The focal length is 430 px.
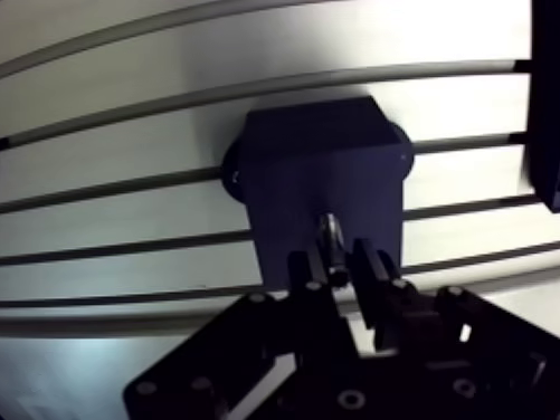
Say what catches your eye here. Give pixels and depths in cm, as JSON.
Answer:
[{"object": "dark blue block", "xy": [321, 168], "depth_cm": 18.9}]

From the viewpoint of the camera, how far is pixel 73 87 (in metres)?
0.235

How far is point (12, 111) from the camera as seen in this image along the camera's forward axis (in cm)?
24.1

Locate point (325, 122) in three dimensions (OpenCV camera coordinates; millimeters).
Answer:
(23, -45, 215)

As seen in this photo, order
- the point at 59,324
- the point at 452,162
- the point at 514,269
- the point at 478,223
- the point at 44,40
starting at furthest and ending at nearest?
the point at 59,324, the point at 514,269, the point at 478,223, the point at 452,162, the point at 44,40

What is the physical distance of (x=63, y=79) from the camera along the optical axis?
0.763 ft

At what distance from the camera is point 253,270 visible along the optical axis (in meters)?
0.311

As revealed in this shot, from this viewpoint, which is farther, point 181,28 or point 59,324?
point 59,324

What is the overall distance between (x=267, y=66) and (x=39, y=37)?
142 mm

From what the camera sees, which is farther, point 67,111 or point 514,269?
point 514,269

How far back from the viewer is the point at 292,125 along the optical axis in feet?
0.712

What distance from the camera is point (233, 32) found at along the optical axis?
22.2 centimetres

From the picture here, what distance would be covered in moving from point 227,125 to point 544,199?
0.218 meters

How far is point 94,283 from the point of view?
1.050 feet

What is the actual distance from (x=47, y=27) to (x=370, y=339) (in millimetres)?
331

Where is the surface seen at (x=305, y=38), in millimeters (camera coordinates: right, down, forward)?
(15, -95, 225)

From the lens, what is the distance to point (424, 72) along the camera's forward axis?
0.786 feet
